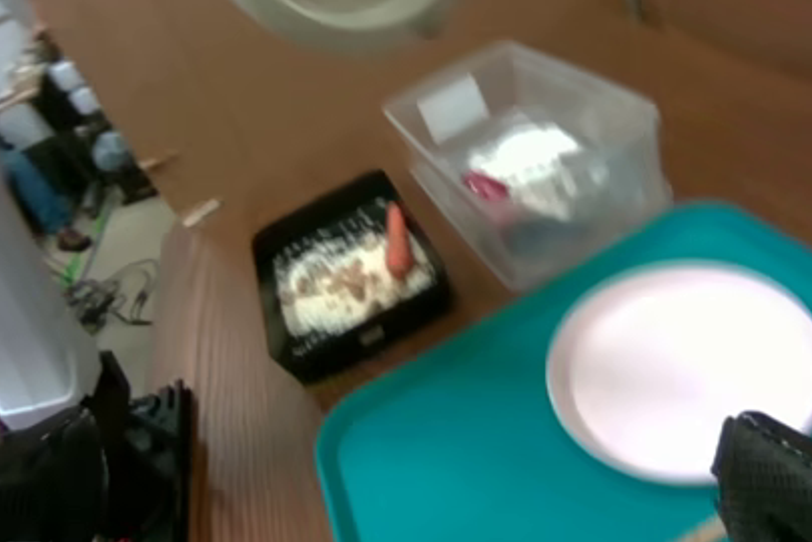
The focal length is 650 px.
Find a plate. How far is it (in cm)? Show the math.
Location: (690, 346)
Edges: (564, 428), (807, 309)
Apparent span = √((807 − 564)² + (428 − 309)²) = 271 px
True span ≈ 18.7 cm
Depth = focal length × true span / apparent span = 650 × 18.7 / 271 = 44.9 cm
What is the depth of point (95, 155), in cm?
296.5
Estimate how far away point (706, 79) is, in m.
0.78
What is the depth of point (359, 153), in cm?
95.4
